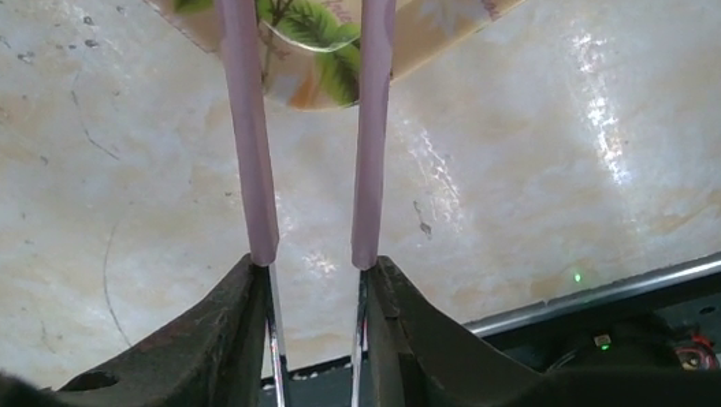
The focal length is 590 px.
Between pixel (59, 246) and pixel (36, 321), the nearer to the camera turns out to be pixel (59, 246).
The camera is separated from pixel (426, 324) by 9.7 cm.
Between pixel (497, 215) and pixel (463, 59), the object deeper in the scene is pixel (497, 215).
In camera coordinates, pixel (595, 247) has a depth of 26.5 cm.
The camera is separated from pixel (572, 171) by 22.6 cm.
